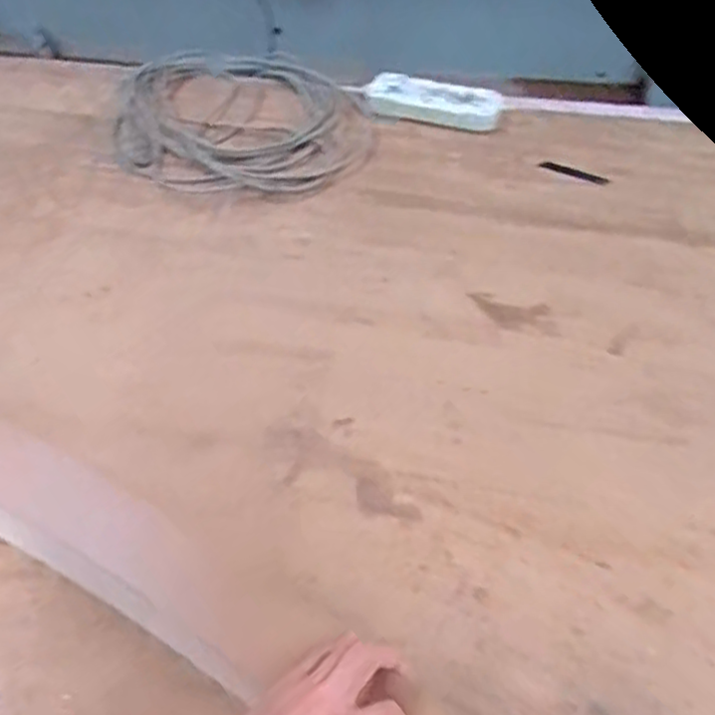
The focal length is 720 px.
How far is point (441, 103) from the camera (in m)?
1.072
